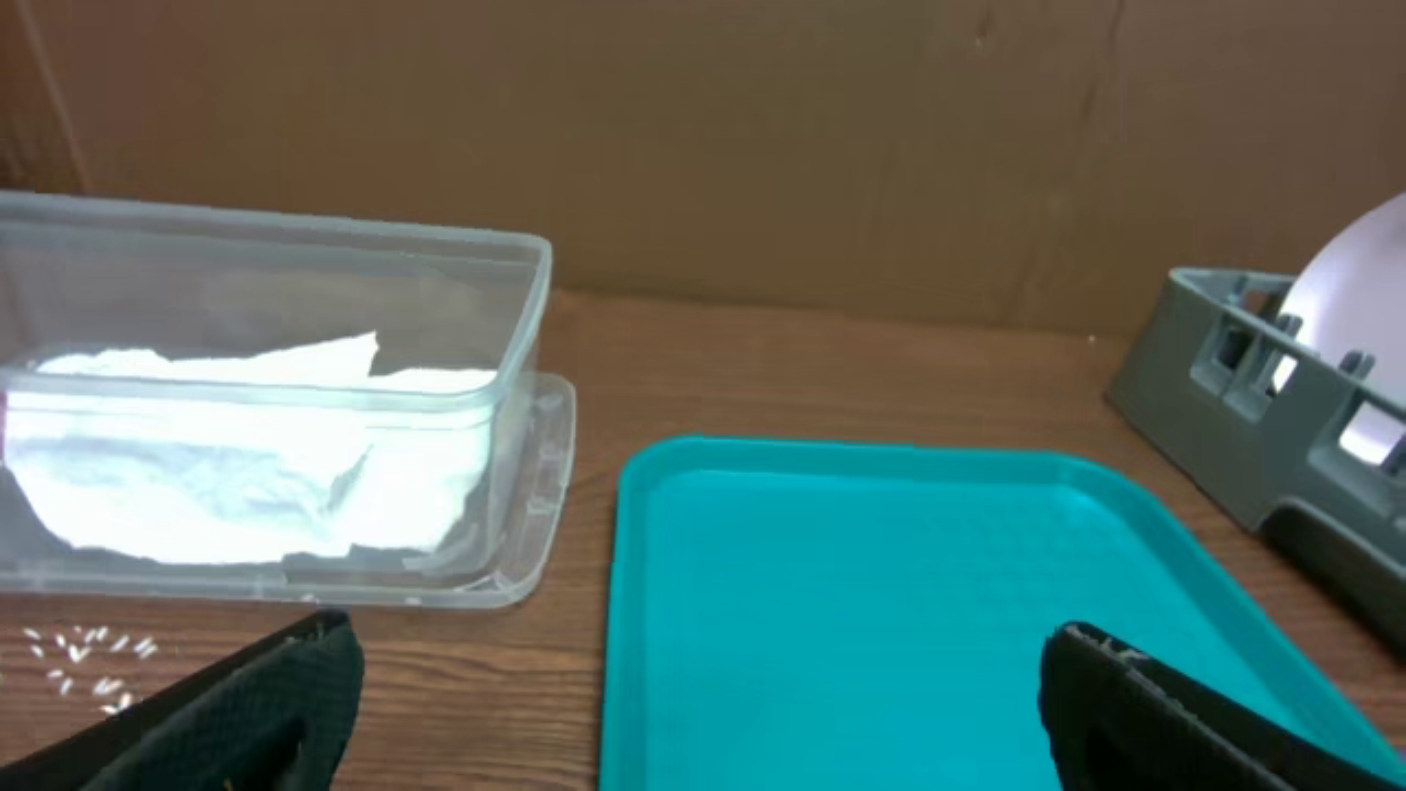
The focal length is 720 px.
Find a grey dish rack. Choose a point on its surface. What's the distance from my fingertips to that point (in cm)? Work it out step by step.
Where the fingertips would meet: pixel (698, 650), depth ~ 9.5 cm
Grey dish rack: pixel (1246, 436), depth ~ 42.2 cm
Forward = object depth - fingertip depth = 42.2 - 9.5 = 32.7 cm
Right of the fingertips ~ 32.4 cm
Down from the fingertips ~ -1.1 cm
Distance = sqrt(forward**2 + right**2 + down**2) = sqrt(32.7**2 + 32.4**2 + (-1.1)**2) = 46.0 cm
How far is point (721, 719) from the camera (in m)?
0.270
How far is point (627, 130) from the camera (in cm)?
54.2
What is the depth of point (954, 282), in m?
0.617
